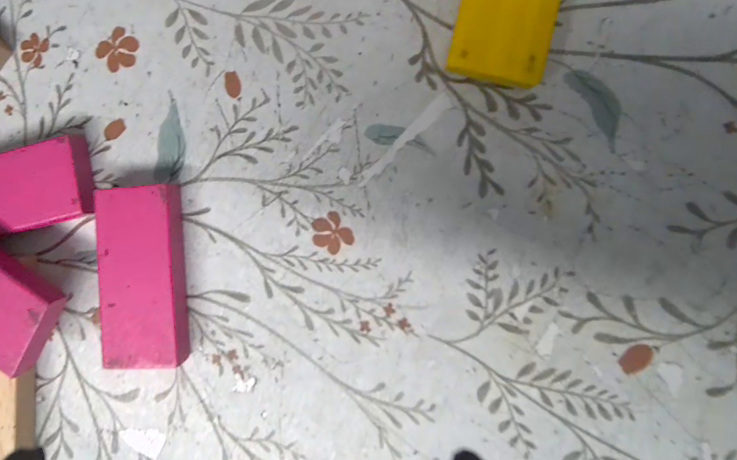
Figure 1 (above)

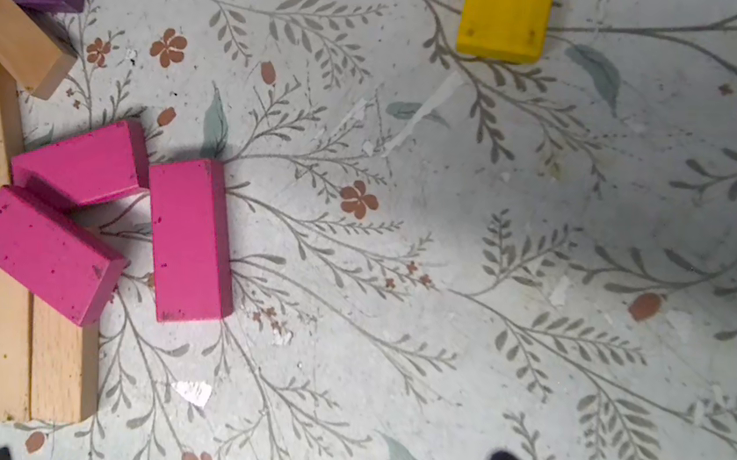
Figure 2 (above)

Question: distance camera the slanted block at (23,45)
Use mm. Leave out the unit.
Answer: 238

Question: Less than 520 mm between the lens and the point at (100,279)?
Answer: Yes

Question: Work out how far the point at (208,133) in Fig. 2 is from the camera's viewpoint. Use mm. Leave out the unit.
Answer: 245

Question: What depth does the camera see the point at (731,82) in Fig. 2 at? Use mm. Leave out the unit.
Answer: 229

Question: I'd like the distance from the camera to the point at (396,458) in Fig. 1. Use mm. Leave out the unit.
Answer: 219

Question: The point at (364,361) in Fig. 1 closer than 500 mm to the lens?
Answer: Yes

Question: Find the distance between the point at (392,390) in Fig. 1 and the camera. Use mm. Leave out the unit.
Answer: 218

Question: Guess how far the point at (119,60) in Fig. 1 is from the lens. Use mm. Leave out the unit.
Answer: 210

